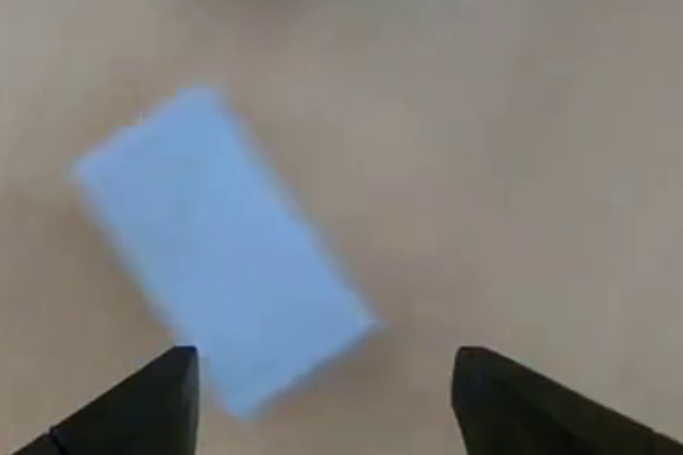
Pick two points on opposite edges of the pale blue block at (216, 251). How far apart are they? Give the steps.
Actual span: about 3.7 cm
Endpoints: (149, 298), (291, 201)
Span in the image = sqrt((291 - 149)^2 + (298 - 201)^2) = 172 px
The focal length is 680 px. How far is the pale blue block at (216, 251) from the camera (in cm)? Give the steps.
Distance = focal length * actual span / span in the image = 680 * 3.7 / 172 = 14.6 cm
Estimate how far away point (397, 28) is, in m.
0.16
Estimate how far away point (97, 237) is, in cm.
15.8
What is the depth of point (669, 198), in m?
0.15
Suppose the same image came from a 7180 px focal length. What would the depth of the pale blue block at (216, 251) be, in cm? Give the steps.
Distance = focal length * actual span / span in the image = 7180 * 3.7 / 172 = 154.5 cm
